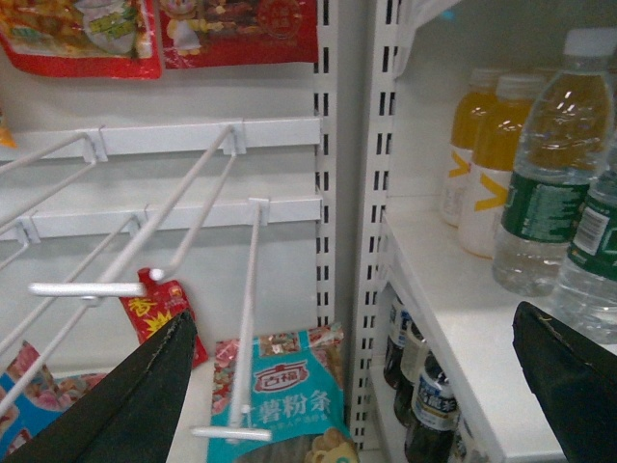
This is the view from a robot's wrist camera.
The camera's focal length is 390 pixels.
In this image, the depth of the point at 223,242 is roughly 0.530 m.
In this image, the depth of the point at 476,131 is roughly 0.422 m.
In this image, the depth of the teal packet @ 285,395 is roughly 0.510 m.
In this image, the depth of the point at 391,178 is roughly 0.518 m.
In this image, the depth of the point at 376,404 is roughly 0.630 m.
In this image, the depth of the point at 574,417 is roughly 0.081 m.
